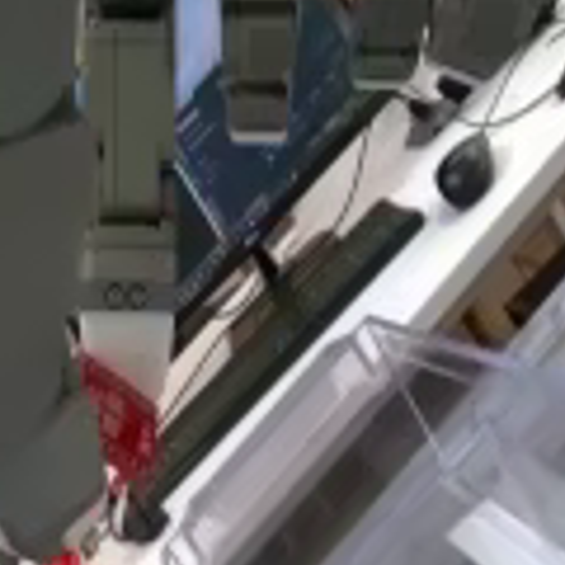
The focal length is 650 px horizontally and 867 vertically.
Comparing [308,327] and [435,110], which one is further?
[435,110]

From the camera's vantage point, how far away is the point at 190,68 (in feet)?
3.091

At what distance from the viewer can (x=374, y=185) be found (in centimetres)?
106.6

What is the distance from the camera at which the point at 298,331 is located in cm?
75.4

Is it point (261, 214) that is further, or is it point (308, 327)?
point (261, 214)

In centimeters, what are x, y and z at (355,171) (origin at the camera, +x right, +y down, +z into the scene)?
(12.8, -14.9, 117.6)

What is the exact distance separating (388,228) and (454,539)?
0.561 meters

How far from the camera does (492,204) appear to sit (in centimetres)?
64.3

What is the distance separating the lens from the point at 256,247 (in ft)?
3.099

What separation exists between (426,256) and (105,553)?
45.2cm

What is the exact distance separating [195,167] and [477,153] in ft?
1.359

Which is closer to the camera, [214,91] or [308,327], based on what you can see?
[308,327]

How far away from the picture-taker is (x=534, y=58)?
89.1 cm

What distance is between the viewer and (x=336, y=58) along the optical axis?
3.107 feet

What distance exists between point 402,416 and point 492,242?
393 millimetres

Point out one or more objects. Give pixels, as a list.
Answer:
- clear container (496,383)

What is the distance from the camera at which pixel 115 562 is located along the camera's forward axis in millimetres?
710

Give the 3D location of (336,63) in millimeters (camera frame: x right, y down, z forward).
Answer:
(76, -239, 947)
